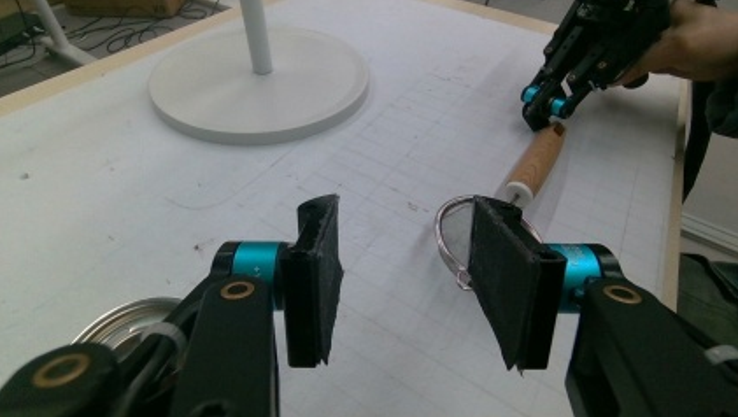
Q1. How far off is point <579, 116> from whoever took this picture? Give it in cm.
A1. It's about 36.8 centimeters away.

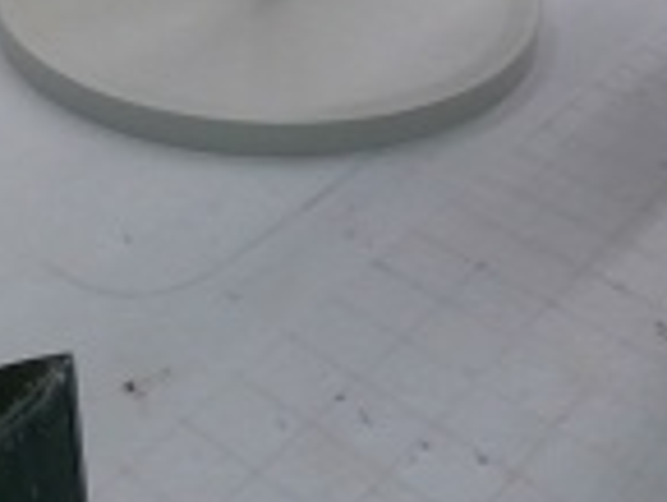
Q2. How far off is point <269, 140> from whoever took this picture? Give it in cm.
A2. It's about 32.9 centimeters away.

